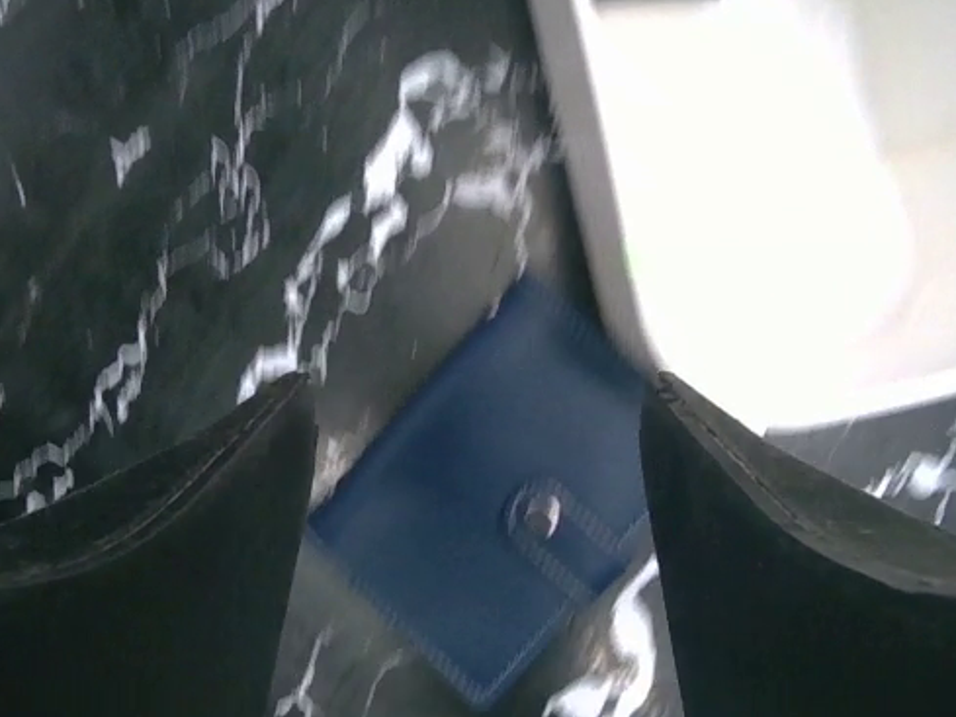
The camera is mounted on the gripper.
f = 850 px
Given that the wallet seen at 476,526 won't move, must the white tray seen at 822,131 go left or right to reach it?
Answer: left
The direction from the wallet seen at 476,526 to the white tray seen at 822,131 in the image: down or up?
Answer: up
